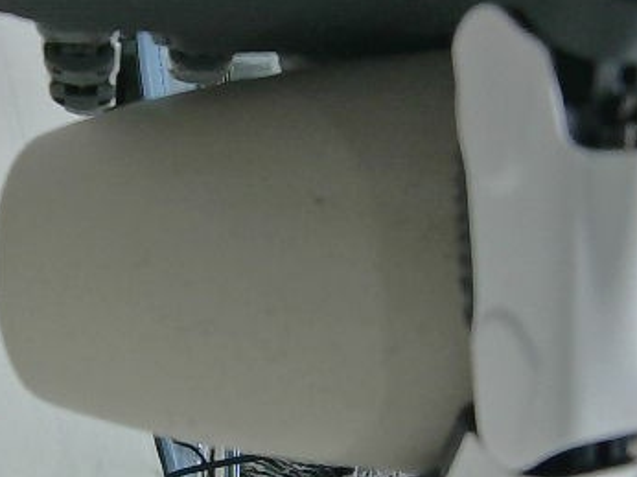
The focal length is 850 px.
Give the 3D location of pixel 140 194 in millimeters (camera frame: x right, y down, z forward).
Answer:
(-26, -6, 122)

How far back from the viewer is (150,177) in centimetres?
12.2

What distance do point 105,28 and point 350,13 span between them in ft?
0.09

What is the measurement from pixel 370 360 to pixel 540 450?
0.087 ft

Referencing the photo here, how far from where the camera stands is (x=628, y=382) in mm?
84

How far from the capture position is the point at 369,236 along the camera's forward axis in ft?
0.35

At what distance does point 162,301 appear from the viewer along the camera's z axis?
11.7 centimetres

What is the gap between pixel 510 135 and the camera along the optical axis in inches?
3.19

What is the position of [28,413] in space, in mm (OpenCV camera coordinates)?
(-144, 87, 407)

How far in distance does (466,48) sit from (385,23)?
0.060 ft

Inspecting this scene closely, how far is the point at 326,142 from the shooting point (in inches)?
4.39

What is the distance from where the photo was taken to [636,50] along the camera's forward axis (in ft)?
0.24

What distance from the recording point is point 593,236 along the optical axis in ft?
0.26

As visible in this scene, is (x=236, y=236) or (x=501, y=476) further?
(x=236, y=236)

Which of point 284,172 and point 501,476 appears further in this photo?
point 284,172

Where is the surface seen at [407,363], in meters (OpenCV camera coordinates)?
(0.011, 0.015, 0.106)

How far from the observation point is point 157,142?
12.4 centimetres

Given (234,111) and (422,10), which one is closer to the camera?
(422,10)

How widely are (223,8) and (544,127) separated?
38 mm

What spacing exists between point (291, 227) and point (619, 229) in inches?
1.71
